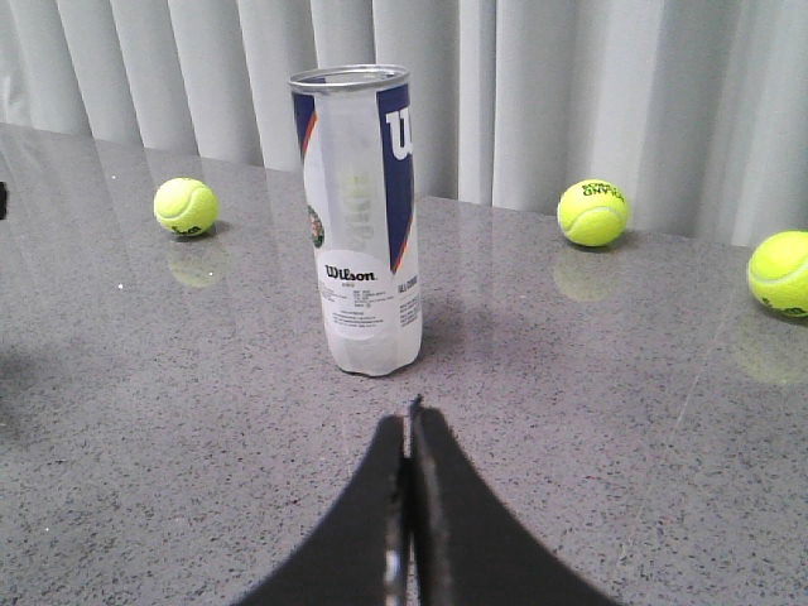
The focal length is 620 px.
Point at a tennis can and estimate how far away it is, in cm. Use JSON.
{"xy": [351, 107], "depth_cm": 35.8}
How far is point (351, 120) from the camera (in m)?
0.361
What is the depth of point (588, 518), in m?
0.331
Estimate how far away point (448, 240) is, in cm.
67.6
